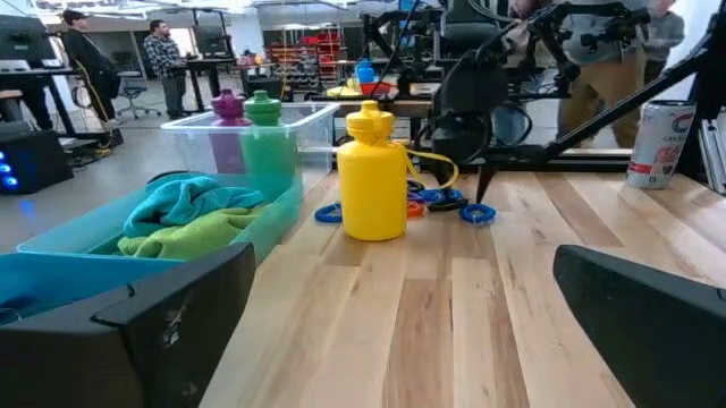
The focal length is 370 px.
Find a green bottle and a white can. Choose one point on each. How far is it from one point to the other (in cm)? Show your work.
Green bottle: at (268, 142), depth ~ 57.2 cm
White can: at (669, 115), depth ~ 60.0 cm
Gap across the image ~ 65.7 cm
Depth gap = 60.0 - 57.2 = 2.8 cm
Total distance = sqrt(gap across the image**2 + depth gap**2) = sqrt(65.7**2 + 2.8**2) = 65.8 cm
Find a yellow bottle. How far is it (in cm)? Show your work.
Location: (371, 158)
Opposite edges: (372, 101), (372, 240)
Span in the image = 240 - 101 = 139 px
Physical span ~ 18.1 cm
Depth = focal length * physical span / span in the image = 370 * 18.1 / 139 = 48.2 cm
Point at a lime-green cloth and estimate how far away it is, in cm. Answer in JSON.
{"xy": [187, 241], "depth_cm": 39.8}
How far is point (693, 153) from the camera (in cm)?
69.6
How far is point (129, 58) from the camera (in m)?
3.954
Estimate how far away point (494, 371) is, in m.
0.296
